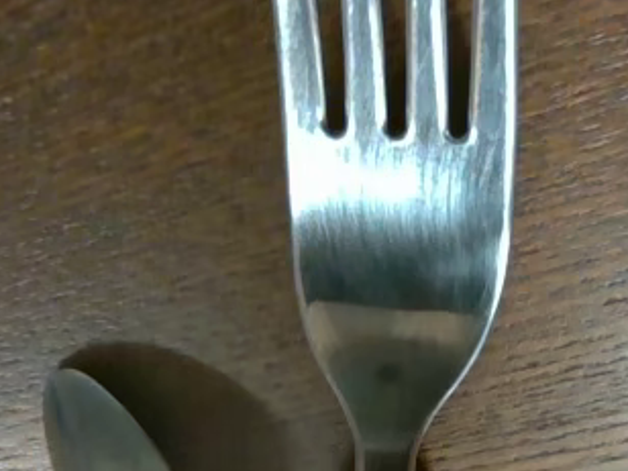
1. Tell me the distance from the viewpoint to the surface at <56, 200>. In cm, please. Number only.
9.0
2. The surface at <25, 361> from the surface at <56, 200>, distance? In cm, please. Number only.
2.6
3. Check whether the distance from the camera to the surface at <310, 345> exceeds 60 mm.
Yes
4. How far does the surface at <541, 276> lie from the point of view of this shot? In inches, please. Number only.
3.1
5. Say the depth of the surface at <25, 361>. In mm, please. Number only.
99
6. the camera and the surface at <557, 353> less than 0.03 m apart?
No
